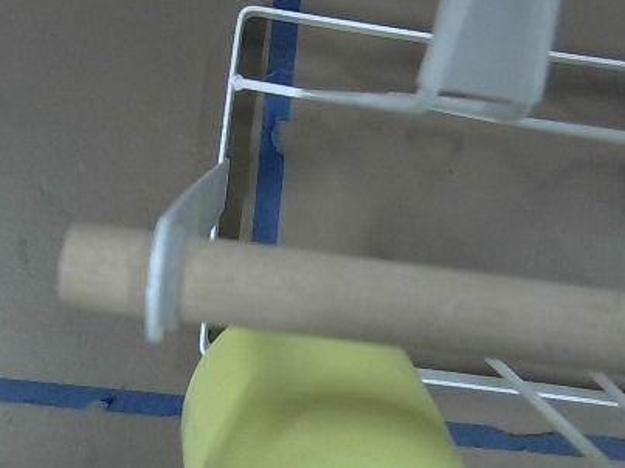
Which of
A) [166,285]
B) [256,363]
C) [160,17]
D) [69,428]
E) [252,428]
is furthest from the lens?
[69,428]

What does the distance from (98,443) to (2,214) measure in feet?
0.329

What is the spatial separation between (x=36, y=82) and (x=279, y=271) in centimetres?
19.9

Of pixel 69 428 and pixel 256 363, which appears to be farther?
pixel 69 428

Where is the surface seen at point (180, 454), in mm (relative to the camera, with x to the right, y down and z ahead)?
(-54, 91, 292)

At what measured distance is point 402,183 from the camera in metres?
0.280

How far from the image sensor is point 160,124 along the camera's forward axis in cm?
27.3

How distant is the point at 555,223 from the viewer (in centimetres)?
28.5

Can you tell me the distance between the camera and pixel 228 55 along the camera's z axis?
270 millimetres

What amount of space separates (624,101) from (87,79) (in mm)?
202

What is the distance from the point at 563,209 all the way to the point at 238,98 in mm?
133

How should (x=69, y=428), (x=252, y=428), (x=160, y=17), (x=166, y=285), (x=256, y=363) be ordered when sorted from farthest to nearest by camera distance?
1. (x=69, y=428)
2. (x=160, y=17)
3. (x=256, y=363)
4. (x=252, y=428)
5. (x=166, y=285)

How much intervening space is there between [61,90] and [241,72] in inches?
2.67

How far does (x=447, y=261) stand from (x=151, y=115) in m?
0.127

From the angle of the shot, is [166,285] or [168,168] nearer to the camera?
[166,285]

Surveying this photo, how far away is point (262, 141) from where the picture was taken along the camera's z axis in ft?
0.900

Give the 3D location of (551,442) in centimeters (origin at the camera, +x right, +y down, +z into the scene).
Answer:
(9.9, 8.6, 29.9)

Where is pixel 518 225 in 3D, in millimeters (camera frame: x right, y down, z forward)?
(80, -3, 285)

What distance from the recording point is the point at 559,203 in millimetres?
284

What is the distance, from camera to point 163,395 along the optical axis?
0.947 feet

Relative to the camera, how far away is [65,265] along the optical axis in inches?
4.13

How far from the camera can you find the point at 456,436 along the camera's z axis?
0.296 m
